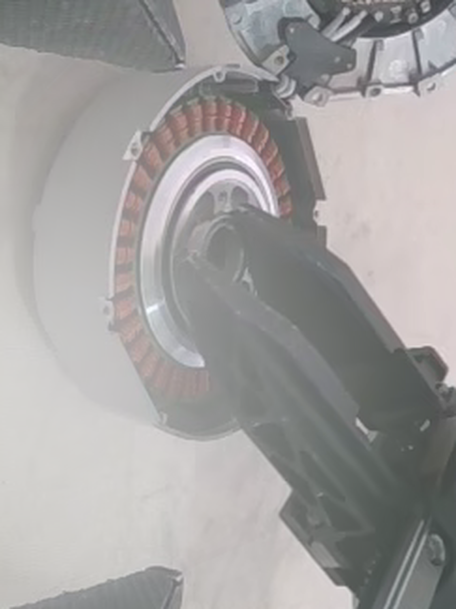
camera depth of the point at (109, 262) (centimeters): 13.9
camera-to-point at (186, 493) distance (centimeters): 22.2
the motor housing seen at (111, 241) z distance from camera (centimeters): 13.8
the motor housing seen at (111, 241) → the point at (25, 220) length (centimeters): 2.9
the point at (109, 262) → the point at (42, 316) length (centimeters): 2.7
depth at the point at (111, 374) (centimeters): 15.5
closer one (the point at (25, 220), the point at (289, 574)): point at (25, 220)
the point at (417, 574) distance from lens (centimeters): 15.2
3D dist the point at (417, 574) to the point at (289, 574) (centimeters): 14.6
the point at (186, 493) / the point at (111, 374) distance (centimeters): 7.9
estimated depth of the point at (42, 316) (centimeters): 15.7
